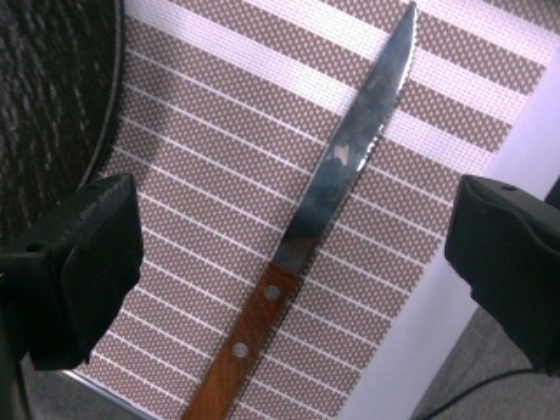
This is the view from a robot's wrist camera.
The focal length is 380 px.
* **knife (x, y):** <315, 210>
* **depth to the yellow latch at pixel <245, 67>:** No yellow latch in view.
